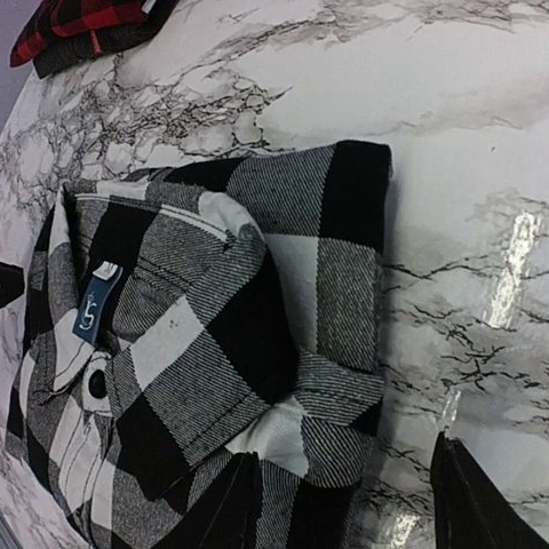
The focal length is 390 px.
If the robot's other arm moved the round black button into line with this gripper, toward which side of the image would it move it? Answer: right
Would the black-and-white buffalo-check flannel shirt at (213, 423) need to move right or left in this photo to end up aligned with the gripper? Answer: right
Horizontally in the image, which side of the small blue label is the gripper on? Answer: right
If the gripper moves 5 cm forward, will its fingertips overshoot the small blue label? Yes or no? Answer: no
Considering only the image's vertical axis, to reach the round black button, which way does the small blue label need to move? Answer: down
